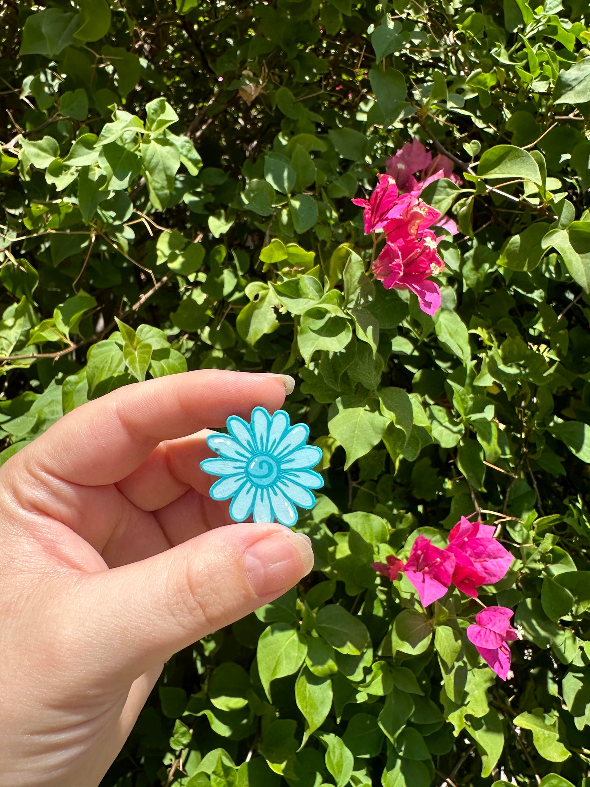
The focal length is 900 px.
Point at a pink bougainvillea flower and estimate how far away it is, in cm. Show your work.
Location: (411, 268)
Edge pixels: (388, 238), (438, 307)
Apparent size = √((438 − 388)² + (307 − 238)²) = 85 px
Real size ≈ 4.4 cm
Distance from the camera = focal length × real size ÷ apparent size = 900 × 4.4 ÷ 85 = 46.6 cm
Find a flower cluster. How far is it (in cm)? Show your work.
Location: (409, 223)
Edge pixels: (407, 144), (423, 311)
Apparent size = √((423 − 407)² + (311 − 144)²) = 168 px
Real size ≈ 8.8 cm
Distance from the camera = focal length × real size ÷ apparent size = 900 × 8.8 ÷ 168 = 47.1 cm
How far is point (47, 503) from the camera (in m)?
0.47
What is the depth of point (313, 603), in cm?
51.7
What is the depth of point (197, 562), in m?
0.41
